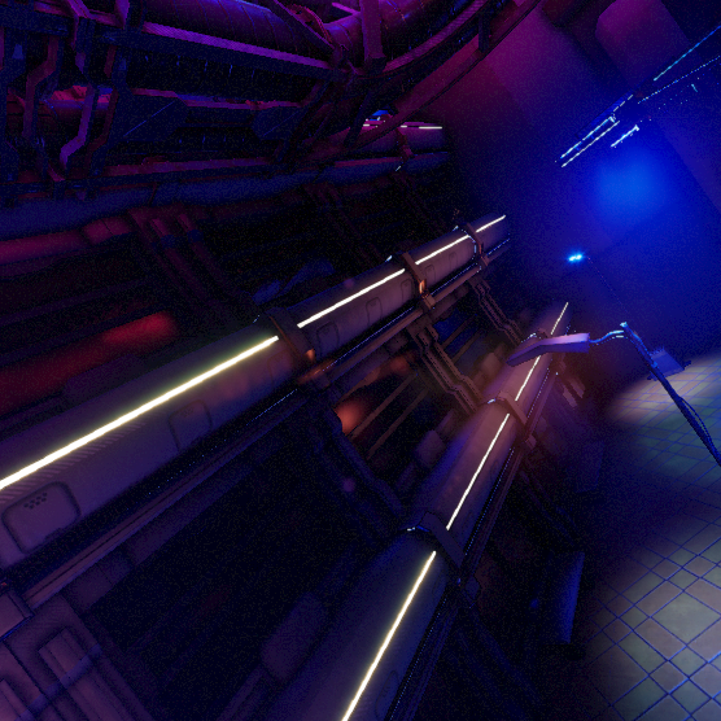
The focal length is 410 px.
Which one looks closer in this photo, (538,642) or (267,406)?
(267,406)

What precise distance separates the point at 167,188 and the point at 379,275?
487cm

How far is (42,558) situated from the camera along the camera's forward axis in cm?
433

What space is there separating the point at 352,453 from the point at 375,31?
827 cm

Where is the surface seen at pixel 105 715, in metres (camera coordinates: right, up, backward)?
(-2.79, -3.88, -4.37)

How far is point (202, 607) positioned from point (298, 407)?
10.9 ft

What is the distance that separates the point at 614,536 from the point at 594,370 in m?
9.97

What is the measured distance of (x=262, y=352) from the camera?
685 centimetres

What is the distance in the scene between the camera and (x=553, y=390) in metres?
15.2

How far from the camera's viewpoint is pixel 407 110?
11085 millimetres

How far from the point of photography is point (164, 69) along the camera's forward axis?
5.76 m

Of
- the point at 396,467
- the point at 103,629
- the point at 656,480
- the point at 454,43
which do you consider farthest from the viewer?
the point at 656,480

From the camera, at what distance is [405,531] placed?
24.8 ft

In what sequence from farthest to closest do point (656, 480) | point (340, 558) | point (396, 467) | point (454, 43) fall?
point (656, 480)
point (454, 43)
point (396, 467)
point (340, 558)

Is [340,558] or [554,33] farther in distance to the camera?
[554,33]

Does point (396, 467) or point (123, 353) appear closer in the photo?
point (123, 353)

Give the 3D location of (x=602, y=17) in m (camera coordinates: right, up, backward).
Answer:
(7.61, 10.82, -13.60)

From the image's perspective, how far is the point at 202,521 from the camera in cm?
619

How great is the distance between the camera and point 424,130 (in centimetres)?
1669

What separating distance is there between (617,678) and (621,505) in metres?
5.12

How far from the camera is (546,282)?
18776 millimetres

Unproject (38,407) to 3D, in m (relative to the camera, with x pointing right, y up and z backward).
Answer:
(-4.32, -0.64, -5.41)

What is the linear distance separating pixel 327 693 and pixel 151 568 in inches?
113
